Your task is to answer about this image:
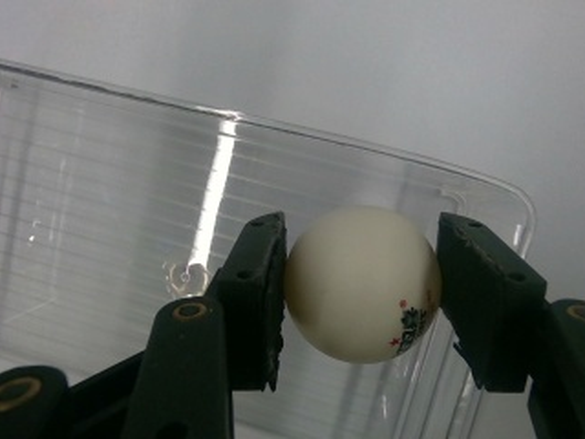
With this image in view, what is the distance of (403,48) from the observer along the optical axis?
0.606 feet

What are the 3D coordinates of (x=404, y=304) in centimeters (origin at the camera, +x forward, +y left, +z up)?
(7.5, -2.2, -1.6)

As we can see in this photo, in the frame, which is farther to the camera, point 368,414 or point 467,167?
point 368,414

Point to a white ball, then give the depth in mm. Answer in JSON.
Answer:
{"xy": [361, 282], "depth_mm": 75}

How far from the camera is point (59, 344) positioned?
24.3 centimetres

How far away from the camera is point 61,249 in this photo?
9.19 inches

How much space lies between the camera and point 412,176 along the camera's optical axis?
19.0 cm

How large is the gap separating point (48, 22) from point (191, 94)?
0.283 feet

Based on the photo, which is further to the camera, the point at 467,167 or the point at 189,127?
the point at 189,127

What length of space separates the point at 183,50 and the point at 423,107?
124 millimetres

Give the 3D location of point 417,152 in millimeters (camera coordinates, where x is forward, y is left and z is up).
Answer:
(189, -61, 33)

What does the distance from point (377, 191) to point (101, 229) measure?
15.1 centimetres

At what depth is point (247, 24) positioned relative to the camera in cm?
19.8

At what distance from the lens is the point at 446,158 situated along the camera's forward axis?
186 millimetres

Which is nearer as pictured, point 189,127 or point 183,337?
point 183,337

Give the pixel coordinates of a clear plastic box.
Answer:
(77,227)

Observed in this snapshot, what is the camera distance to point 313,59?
0.194 metres

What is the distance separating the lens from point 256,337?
73 mm

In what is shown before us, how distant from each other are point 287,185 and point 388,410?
13.1 centimetres
